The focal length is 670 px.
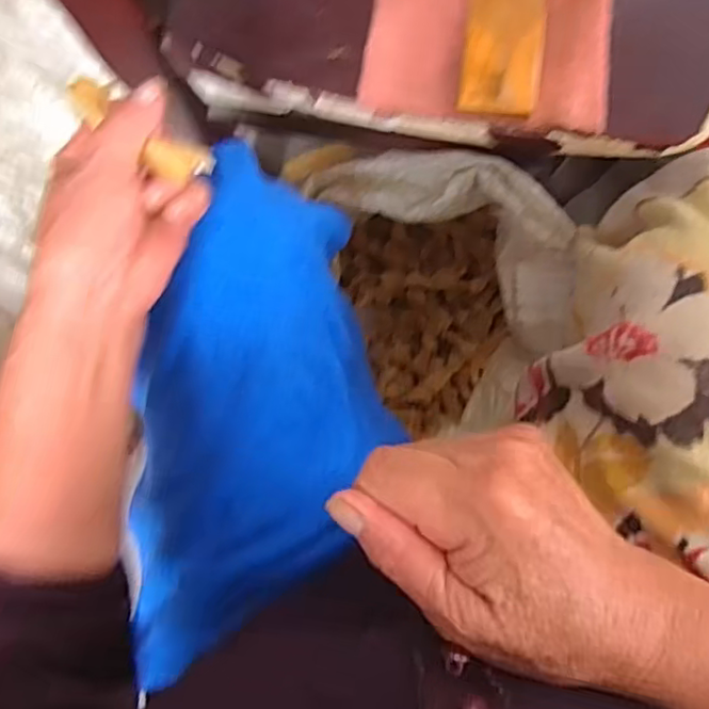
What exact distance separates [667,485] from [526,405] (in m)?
0.142

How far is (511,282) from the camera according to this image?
598mm

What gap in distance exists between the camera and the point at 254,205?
1.302ft

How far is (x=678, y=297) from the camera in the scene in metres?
0.371

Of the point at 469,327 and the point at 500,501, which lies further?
the point at 469,327

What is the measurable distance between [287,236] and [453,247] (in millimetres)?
383

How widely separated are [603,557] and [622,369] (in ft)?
0.589

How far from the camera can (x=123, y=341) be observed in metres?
0.334

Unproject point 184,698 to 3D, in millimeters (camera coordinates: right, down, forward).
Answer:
(-55, 110, 245)

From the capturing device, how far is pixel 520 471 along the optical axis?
0.798ft

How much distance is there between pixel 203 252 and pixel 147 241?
59mm

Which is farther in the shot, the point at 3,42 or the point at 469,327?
the point at 3,42

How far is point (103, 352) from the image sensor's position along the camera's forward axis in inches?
12.93

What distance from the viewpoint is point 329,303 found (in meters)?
0.454

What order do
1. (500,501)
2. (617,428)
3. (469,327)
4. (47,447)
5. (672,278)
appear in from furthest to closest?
(469,327)
(617,428)
(672,278)
(47,447)
(500,501)

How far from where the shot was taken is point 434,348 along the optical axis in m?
0.740

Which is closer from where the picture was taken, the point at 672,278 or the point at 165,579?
the point at 672,278

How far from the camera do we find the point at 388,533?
9.59 inches

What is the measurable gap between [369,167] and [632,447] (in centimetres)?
31.4

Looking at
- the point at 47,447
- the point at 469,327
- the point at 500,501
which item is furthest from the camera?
the point at 469,327

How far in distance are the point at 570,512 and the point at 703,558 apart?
0.173m

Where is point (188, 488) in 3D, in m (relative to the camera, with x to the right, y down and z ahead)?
(-0.097, 0.075, 0.418)

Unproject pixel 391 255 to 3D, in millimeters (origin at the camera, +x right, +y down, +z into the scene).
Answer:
(43, -118, 762)
